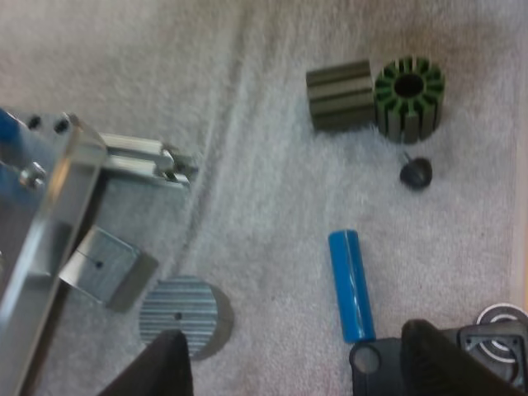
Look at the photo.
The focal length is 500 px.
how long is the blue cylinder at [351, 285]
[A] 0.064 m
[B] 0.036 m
A

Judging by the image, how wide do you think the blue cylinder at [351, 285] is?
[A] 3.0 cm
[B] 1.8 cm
B

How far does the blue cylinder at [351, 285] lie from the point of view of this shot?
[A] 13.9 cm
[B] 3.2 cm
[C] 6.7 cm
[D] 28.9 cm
D

